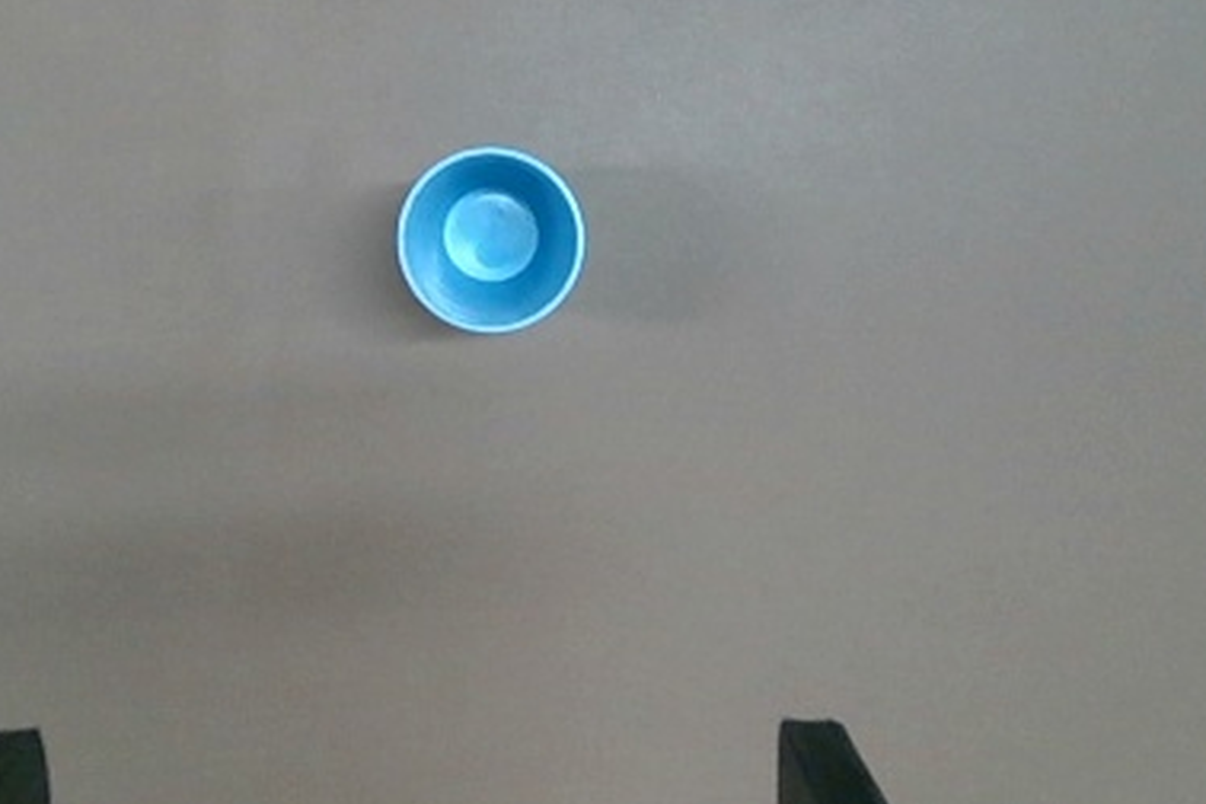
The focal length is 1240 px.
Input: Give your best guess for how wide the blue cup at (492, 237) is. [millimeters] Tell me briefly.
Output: Probably around 86 millimeters.
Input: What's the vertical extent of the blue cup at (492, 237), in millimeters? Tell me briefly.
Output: It stands 40 millimeters high.
